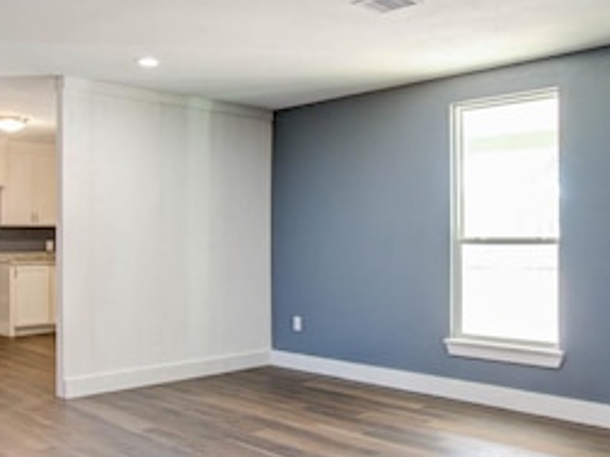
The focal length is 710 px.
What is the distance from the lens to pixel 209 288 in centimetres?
619

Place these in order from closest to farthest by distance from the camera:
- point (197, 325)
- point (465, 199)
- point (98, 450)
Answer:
1. point (98, 450)
2. point (465, 199)
3. point (197, 325)

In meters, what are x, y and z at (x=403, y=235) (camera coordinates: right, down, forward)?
(0.78, 0.06, 5.50)

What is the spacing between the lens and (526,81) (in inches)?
184

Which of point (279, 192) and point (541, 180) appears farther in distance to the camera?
point (279, 192)

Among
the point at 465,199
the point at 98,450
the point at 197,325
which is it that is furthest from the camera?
the point at 197,325

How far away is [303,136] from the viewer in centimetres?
631

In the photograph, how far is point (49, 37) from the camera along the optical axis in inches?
168

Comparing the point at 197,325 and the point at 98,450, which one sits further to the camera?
the point at 197,325

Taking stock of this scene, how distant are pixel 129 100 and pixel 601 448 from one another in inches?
166

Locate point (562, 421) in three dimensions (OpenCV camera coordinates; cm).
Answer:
(165, 123, 435)

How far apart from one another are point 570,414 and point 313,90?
122 inches

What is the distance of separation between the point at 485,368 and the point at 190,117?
3.18 m

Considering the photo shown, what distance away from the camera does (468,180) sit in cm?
517

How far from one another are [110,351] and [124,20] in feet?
8.87

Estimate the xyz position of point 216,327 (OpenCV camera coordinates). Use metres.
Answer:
(-0.75, 0.87, 6.23)

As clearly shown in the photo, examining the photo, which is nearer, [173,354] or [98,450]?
[98,450]

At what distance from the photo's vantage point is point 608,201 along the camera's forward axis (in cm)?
424

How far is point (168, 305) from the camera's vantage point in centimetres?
591

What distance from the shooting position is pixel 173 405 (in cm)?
506

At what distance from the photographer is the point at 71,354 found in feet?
17.5

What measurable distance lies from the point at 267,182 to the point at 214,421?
266cm

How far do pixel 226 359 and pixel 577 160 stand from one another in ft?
11.3
